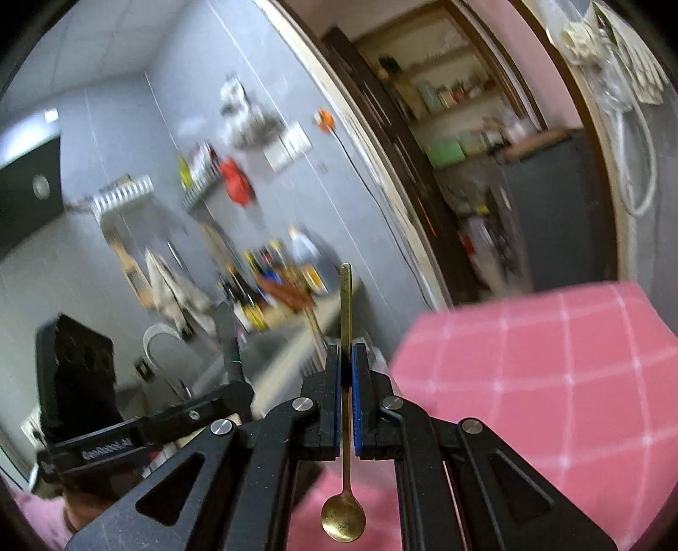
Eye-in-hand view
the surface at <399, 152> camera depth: 1.31 m
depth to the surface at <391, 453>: 0.07 m
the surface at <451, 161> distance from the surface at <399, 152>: 0.47 m
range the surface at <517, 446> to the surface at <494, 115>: 2.00 m
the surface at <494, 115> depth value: 1.32 m
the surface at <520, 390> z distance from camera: 0.26 m
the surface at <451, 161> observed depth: 1.50 m
